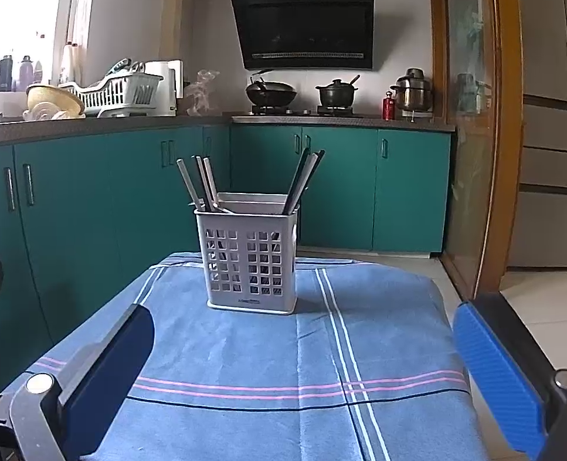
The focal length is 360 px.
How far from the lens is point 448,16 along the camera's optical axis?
5.958ft

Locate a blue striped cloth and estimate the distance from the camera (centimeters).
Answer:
(288, 386), 38.8 centimeters

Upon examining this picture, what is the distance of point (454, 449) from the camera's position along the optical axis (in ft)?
0.89

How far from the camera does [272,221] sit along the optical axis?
0.50m

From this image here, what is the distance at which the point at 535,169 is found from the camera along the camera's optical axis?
5.299 ft

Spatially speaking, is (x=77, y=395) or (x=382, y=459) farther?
(x=382, y=459)

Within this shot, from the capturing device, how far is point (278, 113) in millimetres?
2168

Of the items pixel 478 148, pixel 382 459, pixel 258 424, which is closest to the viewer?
pixel 382 459

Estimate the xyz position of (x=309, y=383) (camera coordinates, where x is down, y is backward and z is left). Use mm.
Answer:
(178, -393, -28)

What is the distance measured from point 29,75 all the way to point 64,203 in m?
0.82

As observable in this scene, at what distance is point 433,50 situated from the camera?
214.5 centimetres

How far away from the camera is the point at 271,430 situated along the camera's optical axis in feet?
1.05

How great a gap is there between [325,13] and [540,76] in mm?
1361

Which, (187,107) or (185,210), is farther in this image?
(187,107)

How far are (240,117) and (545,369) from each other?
208.1 centimetres

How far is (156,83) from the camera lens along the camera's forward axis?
52.86 inches

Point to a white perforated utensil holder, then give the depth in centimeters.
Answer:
(251, 260), 52.5 centimeters

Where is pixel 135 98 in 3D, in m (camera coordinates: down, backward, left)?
(-0.496, -1.243, 0.576)

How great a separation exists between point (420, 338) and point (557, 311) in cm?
144.9
